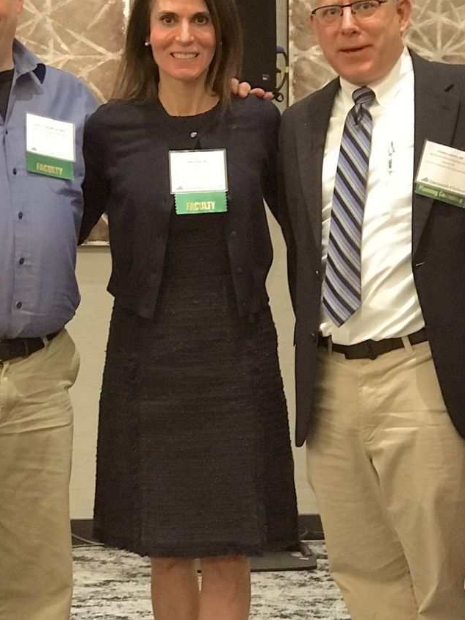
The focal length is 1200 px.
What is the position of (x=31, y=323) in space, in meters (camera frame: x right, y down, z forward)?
(-0.42, 0.03, 2.52)

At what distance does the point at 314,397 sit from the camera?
2509 millimetres

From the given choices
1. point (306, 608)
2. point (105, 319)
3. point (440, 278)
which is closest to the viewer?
point (440, 278)

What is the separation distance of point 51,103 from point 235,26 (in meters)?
0.44

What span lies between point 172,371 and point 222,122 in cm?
54

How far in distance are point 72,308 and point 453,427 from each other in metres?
0.85

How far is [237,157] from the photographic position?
2543mm

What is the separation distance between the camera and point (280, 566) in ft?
15.2

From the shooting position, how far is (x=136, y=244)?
8.26 ft

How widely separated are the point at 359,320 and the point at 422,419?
23cm

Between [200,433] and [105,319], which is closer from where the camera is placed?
[200,433]

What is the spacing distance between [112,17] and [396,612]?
9.84ft

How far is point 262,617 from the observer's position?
4.04 m

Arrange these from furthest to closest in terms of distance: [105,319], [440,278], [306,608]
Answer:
1. [105,319]
2. [306,608]
3. [440,278]

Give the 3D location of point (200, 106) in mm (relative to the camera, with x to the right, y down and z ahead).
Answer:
(-68, -440, 2574)

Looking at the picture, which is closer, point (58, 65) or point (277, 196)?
point (277, 196)

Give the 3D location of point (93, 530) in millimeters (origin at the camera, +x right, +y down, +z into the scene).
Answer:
(-299, 473, 2627)

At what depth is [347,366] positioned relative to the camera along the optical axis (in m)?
2.46

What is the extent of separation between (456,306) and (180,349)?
577 millimetres

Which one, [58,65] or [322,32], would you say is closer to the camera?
[322,32]

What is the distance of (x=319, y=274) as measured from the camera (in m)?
2.43

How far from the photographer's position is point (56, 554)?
8.77 feet

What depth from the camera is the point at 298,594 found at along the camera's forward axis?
169 inches
